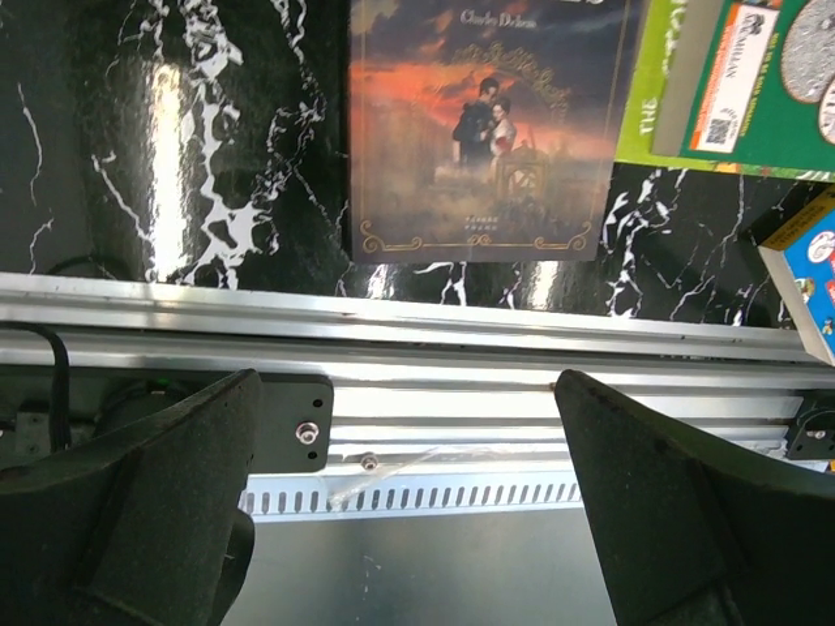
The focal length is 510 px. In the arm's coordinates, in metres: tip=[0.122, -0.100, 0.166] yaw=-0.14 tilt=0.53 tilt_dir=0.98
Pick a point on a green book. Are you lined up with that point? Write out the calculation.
Green book: pixel (666, 26)
Going straight down, the gripper lands at: (353, 256)
Gap right in the picture ≈ 0.165 m
Gap up in the picture ≈ 0.115 m
Picture right, in the arm's axes = (cos(yaw), sin(yaw)) = (cos(-0.14), sin(-0.14)) = (0.990, -0.140)
Picture up, in the arm's axes = (-sin(yaw), cos(yaw)) = (0.140, 0.990)
Move = gap right · picture right + gap up · picture up = 0.165 · (0.990, -0.140) + 0.115 · (0.140, 0.990) = (0.179, 0.091) m
Target = tip + move = (0.122, -0.100) + (0.179, 0.091) = (0.301, -0.009) m
Length of the move = √(0.179² + 0.091²) = 0.201 m
Lined up (within 0.02 m)? 0.201 ≥ 0.02, so no
